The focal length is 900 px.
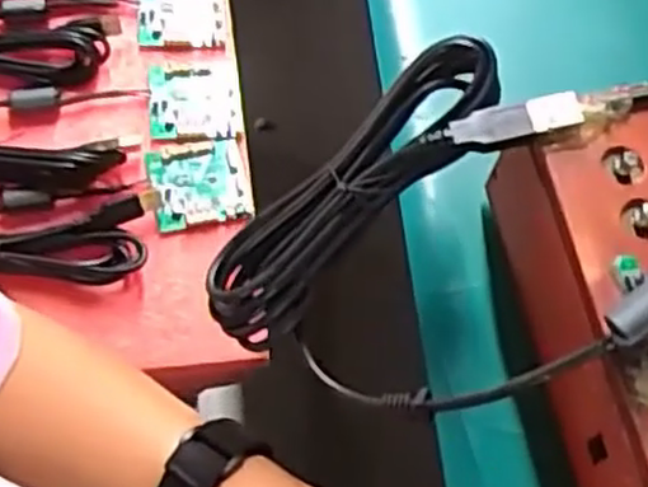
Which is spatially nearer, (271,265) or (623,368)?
(623,368)

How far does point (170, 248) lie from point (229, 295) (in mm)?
235

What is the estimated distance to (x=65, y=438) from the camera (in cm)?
37.8

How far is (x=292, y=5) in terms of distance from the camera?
135.9 cm

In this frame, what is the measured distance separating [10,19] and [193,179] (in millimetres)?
173

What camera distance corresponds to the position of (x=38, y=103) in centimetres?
59.2

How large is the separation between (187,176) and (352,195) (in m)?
0.267

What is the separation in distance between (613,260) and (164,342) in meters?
0.309

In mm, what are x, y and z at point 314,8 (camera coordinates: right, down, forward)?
(-14, -353, 1350)

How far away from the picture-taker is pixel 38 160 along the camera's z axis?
55.0 centimetres

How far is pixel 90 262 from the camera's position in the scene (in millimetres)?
547

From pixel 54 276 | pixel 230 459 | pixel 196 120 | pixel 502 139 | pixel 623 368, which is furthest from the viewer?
pixel 196 120

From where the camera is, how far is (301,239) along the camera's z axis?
340 millimetres

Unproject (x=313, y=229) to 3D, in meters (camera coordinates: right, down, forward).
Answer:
(-0.004, -0.005, 0.340)

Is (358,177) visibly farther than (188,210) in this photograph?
No

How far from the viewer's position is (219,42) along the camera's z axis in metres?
0.635

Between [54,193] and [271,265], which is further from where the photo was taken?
[54,193]

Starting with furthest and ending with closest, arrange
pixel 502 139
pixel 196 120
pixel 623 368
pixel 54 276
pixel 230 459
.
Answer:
pixel 196 120 → pixel 54 276 → pixel 230 459 → pixel 502 139 → pixel 623 368

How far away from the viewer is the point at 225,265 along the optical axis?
1.138ft

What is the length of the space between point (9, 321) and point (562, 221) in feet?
0.752

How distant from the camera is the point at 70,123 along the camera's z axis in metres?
0.597

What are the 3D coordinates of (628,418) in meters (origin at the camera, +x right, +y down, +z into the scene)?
(0.099, 0.057, 0.293)

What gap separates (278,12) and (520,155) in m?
1.048
